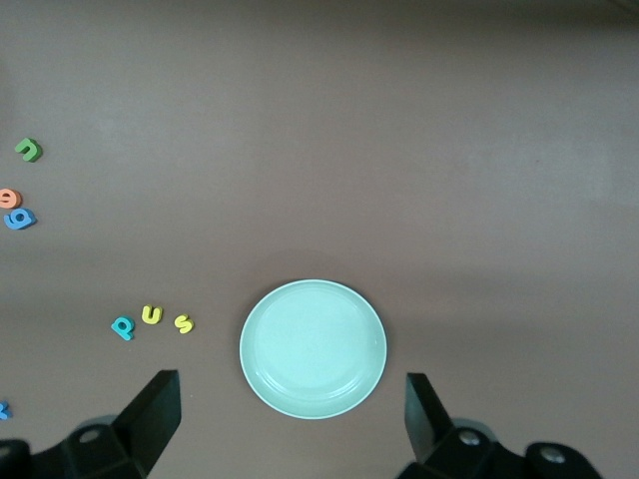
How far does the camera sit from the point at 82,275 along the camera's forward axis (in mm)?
527

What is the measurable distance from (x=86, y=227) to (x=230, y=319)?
0.758 feet

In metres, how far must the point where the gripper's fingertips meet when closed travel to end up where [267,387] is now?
0.41

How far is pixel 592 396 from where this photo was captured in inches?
21.95

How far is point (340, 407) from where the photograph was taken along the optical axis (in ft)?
1.76

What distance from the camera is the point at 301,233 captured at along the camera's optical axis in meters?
0.52

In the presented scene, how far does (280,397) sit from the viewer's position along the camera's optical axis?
539 millimetres

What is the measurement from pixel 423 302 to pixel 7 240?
57.5cm

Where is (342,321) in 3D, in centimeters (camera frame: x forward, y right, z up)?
(53.4, 2.9, -11.2)

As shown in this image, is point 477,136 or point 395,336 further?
point 395,336

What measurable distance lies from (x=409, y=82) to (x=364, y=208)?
17.3cm

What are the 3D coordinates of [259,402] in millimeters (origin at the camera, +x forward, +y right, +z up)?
(554, -91, -233)

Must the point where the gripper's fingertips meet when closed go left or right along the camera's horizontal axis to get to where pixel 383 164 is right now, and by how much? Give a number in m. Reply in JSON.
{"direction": "right", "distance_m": 0.093}

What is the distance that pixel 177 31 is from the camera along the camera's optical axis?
48.8cm

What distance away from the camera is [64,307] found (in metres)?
0.53

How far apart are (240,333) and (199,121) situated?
0.29 meters

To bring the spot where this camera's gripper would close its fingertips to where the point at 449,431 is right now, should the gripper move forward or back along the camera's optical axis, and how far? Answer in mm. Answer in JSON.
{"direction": "back", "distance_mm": 53}

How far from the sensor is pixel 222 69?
1.623ft

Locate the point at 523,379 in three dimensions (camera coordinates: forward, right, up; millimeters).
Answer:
(554, 292, -201)

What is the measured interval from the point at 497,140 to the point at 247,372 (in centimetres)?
45.9

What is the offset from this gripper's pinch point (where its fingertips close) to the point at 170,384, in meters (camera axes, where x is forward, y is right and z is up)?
(-0.025, -0.044, 0.008)

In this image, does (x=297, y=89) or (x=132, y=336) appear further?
(x=132, y=336)

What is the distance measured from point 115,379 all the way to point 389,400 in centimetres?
39.5

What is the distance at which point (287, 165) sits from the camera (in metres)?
0.51
